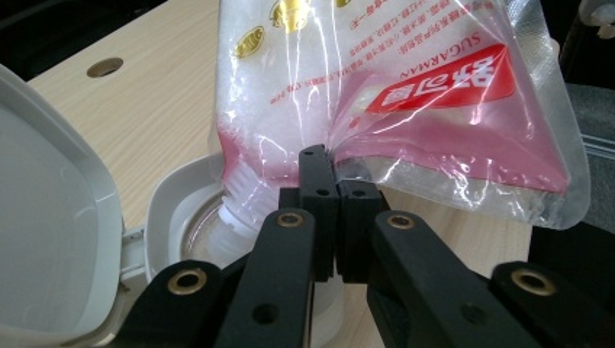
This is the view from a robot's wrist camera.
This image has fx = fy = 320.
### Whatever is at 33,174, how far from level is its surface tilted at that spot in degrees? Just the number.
82

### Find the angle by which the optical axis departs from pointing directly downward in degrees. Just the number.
40

